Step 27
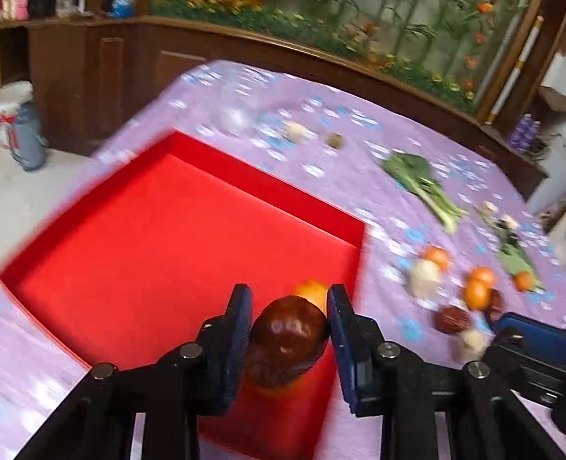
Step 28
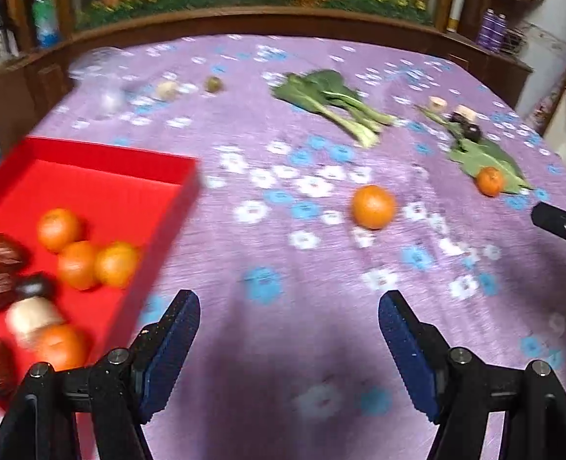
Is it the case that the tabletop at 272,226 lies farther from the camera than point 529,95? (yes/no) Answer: No.
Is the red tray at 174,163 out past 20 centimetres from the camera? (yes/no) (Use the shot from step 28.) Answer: Yes.
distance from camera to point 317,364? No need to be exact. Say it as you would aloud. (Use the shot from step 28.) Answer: Seventeen centimetres.
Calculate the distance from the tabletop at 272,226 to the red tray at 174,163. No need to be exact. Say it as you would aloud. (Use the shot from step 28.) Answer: Ten centimetres.
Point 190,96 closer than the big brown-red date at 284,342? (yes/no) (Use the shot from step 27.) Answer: No.
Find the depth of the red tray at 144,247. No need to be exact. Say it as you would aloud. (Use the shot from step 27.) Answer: Twenty-three centimetres.
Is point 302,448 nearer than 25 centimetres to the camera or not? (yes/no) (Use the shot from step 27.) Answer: Yes.
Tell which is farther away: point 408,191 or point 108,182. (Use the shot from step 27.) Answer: Point 408,191.
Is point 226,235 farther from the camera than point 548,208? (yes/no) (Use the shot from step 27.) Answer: No.
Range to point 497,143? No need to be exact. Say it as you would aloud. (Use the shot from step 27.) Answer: One hundred twenty-nine centimetres.
